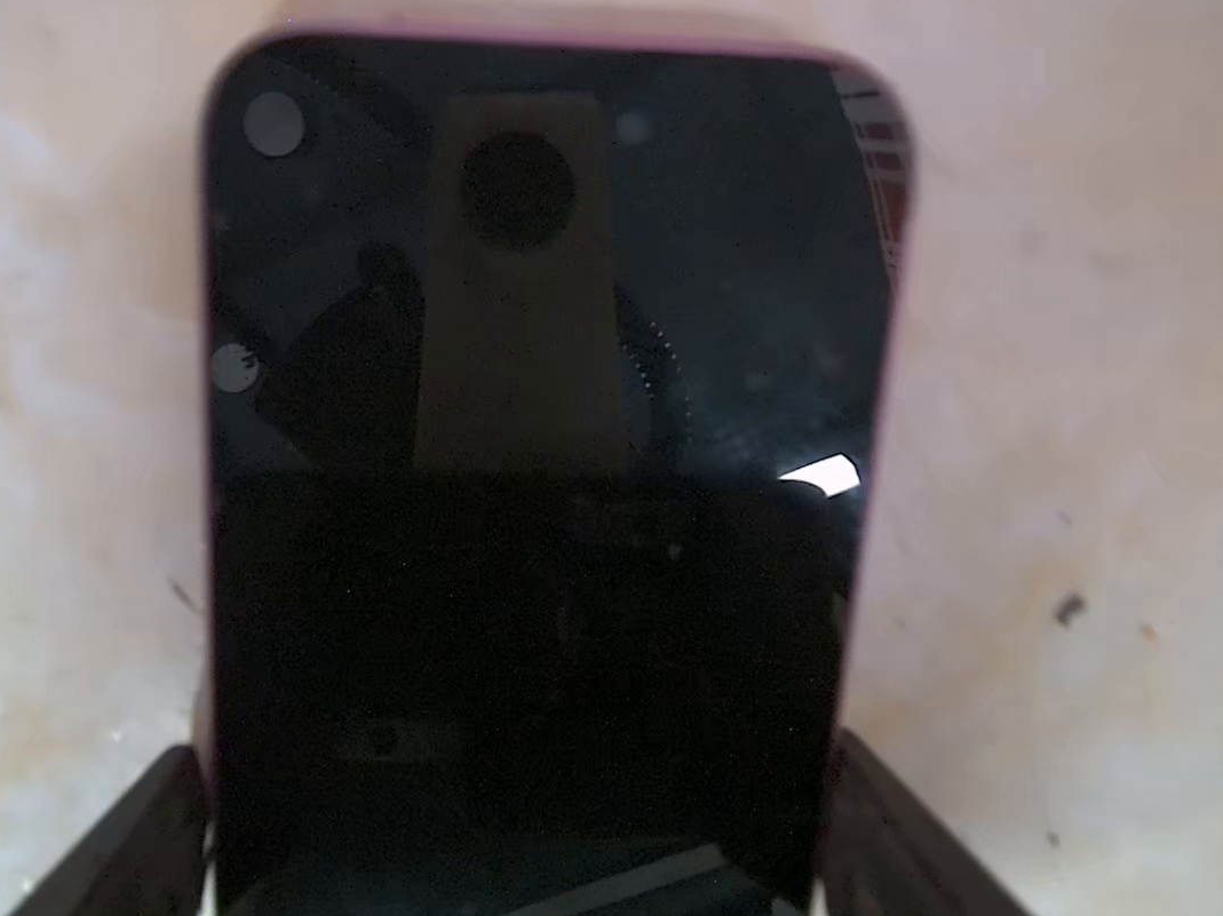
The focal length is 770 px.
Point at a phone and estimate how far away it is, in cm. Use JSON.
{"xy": [473, 651], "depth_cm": 8.2}
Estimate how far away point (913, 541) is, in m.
0.090
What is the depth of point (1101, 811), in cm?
9.6
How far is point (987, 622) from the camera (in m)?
0.092
